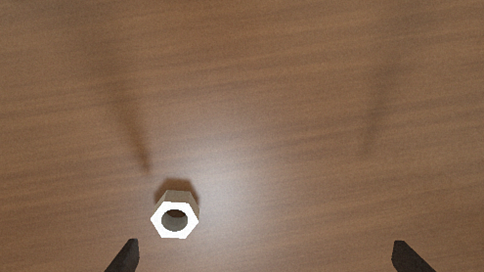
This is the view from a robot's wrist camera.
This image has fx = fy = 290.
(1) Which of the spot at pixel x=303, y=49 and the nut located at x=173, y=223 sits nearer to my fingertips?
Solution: the nut located at x=173, y=223
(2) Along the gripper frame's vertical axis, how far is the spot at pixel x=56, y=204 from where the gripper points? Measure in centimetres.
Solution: up 0.2 cm
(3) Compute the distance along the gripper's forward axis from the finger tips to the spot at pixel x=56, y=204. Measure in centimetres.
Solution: about 2.3 cm
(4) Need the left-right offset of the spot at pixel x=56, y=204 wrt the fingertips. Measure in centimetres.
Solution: left 8.2 cm
